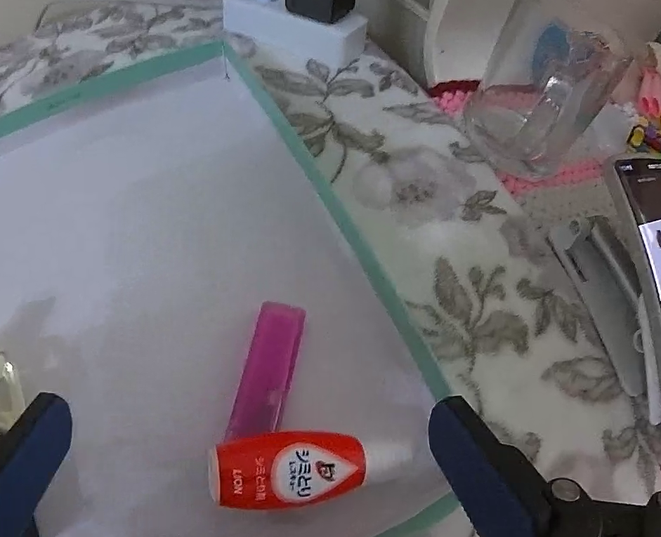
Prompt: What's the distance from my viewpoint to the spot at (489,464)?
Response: 8.2 centimeters

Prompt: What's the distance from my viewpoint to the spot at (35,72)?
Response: 28.6 centimeters

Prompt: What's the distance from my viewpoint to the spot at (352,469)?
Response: 14.0 centimeters

